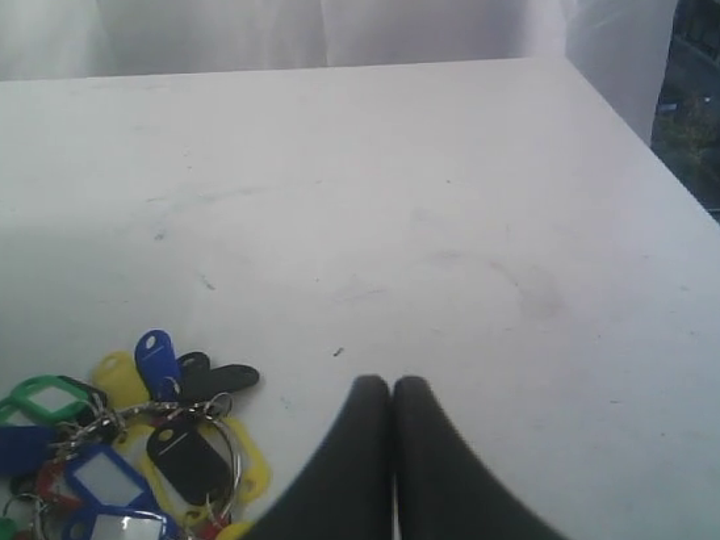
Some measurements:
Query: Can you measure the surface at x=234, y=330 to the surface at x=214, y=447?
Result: Approximately 8.9 centimeters
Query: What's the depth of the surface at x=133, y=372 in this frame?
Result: Approximately 34.7 centimeters
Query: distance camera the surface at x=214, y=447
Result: Approximately 30.9 centimeters
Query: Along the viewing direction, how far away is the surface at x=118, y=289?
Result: Approximately 41.9 centimeters
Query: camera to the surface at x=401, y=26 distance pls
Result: Approximately 76.8 centimeters
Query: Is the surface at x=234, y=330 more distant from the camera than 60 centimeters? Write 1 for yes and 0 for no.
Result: 0
